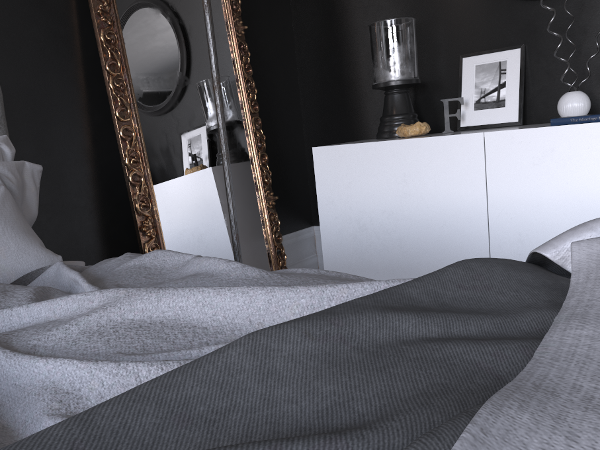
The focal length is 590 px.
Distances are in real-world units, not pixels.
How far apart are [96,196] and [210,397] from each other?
2.32 m

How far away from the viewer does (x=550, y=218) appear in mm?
2477

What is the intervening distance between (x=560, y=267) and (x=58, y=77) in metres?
2.22

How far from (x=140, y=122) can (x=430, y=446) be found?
2.57 metres

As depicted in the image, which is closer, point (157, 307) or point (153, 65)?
point (157, 307)

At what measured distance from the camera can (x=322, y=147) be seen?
310cm

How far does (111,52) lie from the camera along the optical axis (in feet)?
8.64

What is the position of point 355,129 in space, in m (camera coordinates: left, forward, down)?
(-0.35, 3.71, -0.60)

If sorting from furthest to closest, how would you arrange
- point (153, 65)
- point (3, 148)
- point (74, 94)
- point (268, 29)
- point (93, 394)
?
point (268, 29)
point (153, 65)
point (74, 94)
point (3, 148)
point (93, 394)

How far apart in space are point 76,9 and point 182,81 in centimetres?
59

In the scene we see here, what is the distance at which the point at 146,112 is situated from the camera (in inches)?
110

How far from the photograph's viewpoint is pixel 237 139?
3263 millimetres

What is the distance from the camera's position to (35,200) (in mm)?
1949

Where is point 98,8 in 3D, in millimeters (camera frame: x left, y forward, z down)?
(893, 2600, -959)

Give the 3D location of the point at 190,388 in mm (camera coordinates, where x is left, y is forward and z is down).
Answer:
(108, 571, 161)

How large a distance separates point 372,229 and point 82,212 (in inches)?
55.5

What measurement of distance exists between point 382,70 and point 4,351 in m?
2.75

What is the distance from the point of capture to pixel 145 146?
2.77 m

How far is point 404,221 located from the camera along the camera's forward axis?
114 inches

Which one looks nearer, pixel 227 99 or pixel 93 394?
pixel 93 394

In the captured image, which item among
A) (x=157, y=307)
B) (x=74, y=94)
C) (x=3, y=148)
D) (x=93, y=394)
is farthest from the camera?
(x=74, y=94)

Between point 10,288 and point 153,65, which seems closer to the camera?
point 10,288

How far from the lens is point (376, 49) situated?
321 centimetres
